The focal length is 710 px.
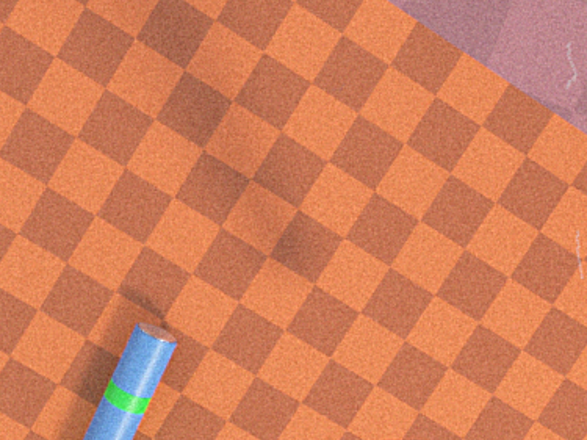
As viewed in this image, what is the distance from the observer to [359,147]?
0.558 feet

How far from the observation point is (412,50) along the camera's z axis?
0.17m

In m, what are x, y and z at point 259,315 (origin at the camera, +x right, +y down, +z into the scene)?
(-0.008, 0.023, 0.171)

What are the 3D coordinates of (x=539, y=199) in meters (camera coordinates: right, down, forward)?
(0.059, -0.005, 0.177)

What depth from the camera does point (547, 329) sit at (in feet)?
0.59

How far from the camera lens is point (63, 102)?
6.29 inches

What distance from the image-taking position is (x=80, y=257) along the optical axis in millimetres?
164

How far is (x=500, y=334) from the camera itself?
0.18 metres

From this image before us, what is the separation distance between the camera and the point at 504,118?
17.4cm

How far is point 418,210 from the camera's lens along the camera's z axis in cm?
17.4
